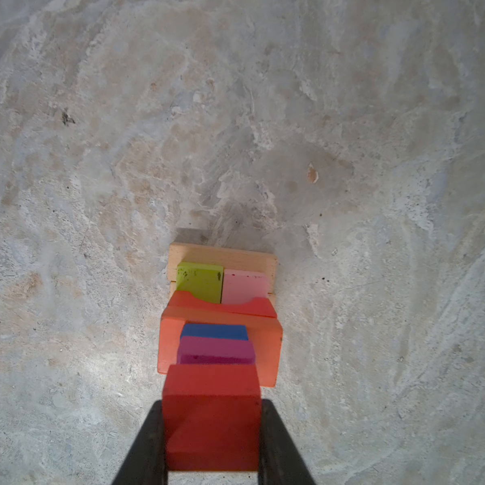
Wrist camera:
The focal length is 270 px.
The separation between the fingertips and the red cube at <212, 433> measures 1.2 centimeters.
